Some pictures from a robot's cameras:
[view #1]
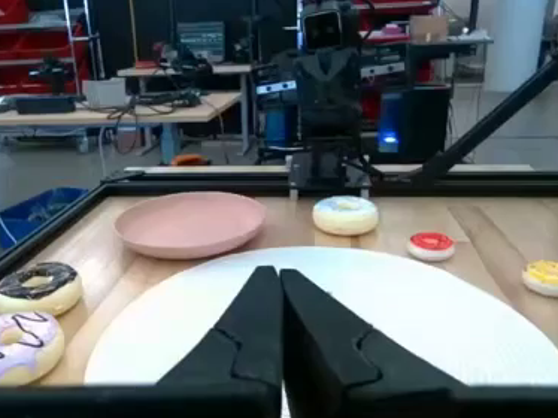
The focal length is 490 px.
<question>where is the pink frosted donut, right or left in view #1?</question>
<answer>left</answer>
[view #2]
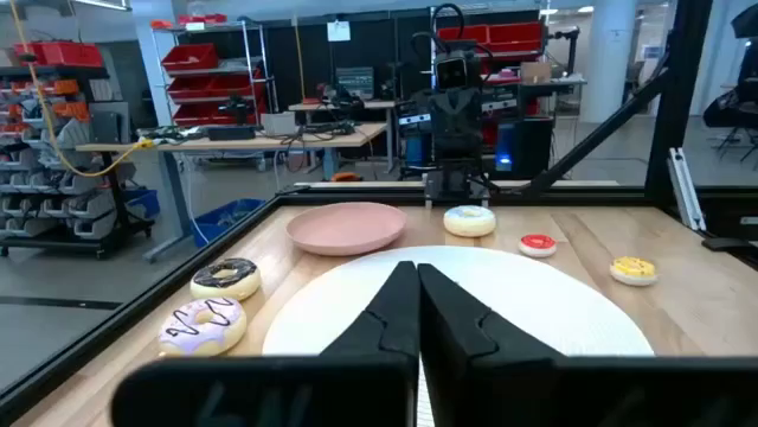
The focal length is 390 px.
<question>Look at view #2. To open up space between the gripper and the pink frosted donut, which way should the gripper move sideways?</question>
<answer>right</answer>
